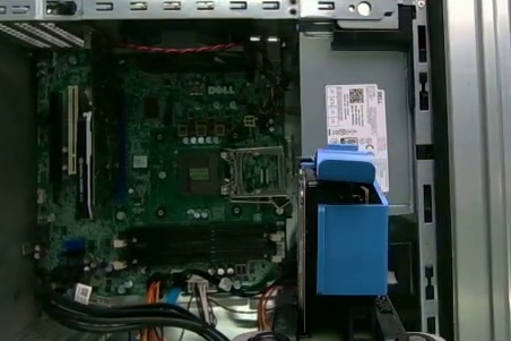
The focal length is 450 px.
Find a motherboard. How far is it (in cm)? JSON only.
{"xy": [164, 169], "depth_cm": 44.3}
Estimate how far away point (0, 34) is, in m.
0.37
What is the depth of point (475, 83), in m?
0.49
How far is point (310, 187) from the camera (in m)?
0.13
